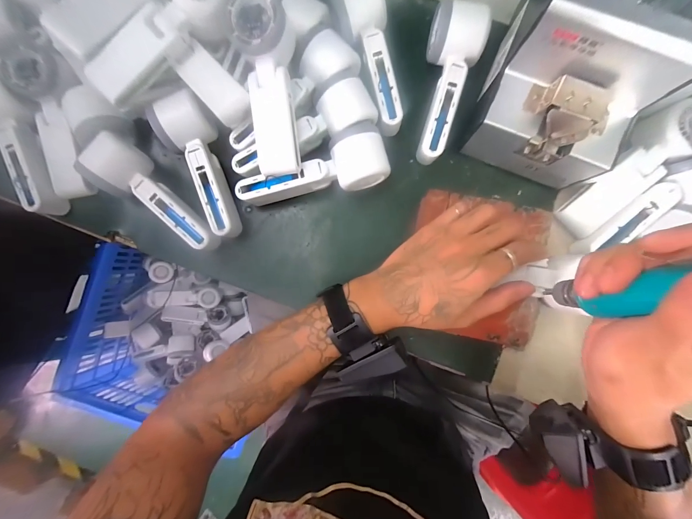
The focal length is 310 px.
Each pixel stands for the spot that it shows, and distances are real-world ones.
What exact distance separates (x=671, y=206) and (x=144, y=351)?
964 mm

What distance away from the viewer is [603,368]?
0.641ft

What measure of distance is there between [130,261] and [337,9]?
72.7cm

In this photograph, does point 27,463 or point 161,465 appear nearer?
point 161,465

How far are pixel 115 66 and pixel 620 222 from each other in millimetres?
526

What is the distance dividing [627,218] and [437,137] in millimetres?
207

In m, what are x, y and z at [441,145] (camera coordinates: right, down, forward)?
(0.101, -0.122, 0.325)

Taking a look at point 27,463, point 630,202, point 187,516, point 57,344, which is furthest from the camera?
point 27,463

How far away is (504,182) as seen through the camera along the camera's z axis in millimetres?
355

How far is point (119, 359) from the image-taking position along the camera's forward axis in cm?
79.2

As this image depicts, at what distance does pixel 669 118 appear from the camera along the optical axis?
0.302 metres

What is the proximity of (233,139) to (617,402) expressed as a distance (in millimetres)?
399

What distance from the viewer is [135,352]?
77.2 centimetres

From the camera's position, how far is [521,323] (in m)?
0.308

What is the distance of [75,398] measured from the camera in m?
0.646

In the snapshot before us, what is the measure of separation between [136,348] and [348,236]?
2.334 ft

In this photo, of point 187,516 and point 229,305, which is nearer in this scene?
point 187,516

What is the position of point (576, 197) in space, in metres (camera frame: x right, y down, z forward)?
(0.252, -0.067, 0.333)

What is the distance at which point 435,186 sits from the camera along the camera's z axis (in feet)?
1.202

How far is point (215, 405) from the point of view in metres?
0.271

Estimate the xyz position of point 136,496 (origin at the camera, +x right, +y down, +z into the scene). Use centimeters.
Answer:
(-15.1, 17.1, 21.9)

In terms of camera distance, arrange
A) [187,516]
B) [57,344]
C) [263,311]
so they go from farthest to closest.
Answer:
1. [57,344]
2. [263,311]
3. [187,516]

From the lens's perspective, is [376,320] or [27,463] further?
[27,463]
